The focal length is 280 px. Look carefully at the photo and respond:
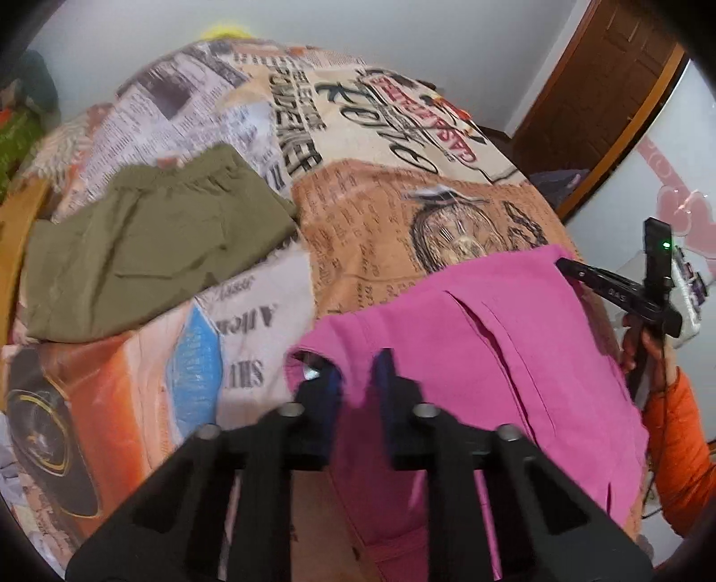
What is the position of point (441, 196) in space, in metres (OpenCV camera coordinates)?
(0.080, -0.088, 0.247)

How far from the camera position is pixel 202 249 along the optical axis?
0.222 m

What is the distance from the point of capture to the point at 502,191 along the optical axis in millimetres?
319

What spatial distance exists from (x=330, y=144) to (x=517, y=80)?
211.3cm

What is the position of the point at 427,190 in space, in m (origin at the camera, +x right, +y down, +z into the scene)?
(0.065, -0.094, 0.246)

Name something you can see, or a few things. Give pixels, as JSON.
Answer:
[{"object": "bright pink cotton pants", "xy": [515, 358]}]

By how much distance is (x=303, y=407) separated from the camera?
7.8 cm

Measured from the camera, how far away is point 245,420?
4.56 inches

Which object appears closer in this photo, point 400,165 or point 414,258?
point 414,258

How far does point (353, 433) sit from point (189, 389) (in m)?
0.106

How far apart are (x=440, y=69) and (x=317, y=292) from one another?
173.9 cm

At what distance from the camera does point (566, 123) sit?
1280 mm

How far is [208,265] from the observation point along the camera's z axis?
0.712 feet

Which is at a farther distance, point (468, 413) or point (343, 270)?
point (343, 270)

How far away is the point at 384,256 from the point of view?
189mm

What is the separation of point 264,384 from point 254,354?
0.020 m

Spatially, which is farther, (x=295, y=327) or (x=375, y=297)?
(x=375, y=297)

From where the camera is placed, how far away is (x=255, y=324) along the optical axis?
0.500ft
